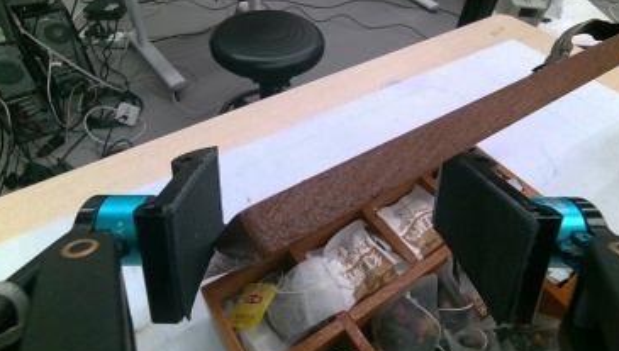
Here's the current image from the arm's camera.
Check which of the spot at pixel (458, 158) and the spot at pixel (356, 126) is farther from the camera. The spot at pixel (356, 126) is more distant.
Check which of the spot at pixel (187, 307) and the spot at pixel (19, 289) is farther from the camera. The spot at pixel (187, 307) is more distant.
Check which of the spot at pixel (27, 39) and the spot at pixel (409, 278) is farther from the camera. The spot at pixel (27, 39) is more distant.
